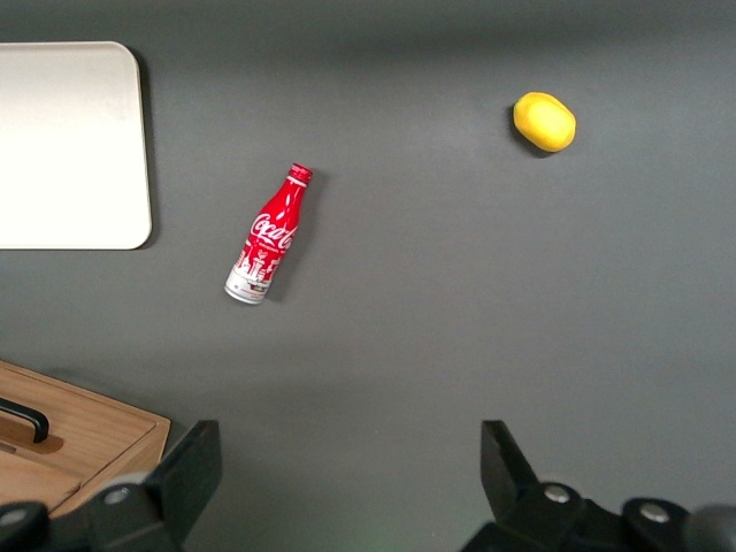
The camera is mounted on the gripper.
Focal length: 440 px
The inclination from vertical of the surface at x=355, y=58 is 90 degrees.
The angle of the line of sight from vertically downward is 10 degrees.
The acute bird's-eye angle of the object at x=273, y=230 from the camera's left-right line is 63 degrees.
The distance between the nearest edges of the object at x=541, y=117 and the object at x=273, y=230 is 26 cm.
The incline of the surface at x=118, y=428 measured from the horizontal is 87 degrees.
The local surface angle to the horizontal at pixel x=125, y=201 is 0 degrees.
